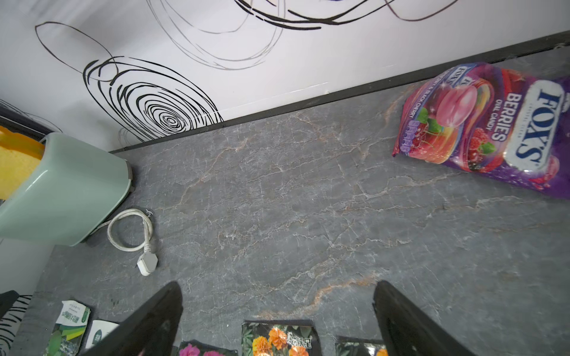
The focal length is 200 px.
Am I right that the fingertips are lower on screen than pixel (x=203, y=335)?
no
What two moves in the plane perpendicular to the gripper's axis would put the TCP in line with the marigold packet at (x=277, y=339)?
0.3 cm left / 20.4 cm down
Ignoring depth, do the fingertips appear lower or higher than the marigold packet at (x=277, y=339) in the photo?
higher
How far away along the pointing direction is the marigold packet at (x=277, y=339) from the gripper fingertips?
8.1 cm
